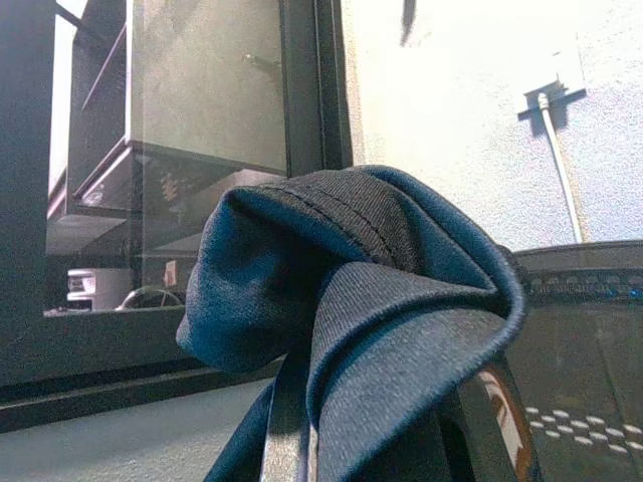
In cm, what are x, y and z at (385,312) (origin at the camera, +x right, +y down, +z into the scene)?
(1.0, 1.2, 6.0)

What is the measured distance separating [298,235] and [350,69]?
781mm

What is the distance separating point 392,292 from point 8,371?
1.566 feet

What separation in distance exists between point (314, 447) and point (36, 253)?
0.46 metres

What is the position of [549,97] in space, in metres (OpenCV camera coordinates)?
(0.289, -0.173, 0.508)

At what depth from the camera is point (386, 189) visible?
0.278ft

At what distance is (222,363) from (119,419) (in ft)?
1.36

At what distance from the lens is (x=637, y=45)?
0.45 m

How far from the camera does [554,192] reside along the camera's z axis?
49.4cm

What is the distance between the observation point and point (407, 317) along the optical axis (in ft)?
0.20

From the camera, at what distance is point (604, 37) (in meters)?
0.48

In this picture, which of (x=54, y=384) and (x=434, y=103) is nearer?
(x=54, y=384)

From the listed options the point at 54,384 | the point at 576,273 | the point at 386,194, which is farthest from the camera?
the point at 54,384

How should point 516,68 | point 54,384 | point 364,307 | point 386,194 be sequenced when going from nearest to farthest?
point 364,307
point 386,194
point 54,384
point 516,68

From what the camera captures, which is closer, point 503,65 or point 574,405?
point 574,405

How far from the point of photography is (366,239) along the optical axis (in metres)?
0.07

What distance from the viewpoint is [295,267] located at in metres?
0.08

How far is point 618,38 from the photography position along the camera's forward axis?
46.6cm

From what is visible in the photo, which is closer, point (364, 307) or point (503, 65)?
point (364, 307)

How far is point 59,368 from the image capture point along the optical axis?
422mm

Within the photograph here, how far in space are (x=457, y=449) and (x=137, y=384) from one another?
0.46m

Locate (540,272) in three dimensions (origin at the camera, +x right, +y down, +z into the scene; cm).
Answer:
(19.5, 3.4, 35.7)

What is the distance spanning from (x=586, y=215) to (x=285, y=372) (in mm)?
499
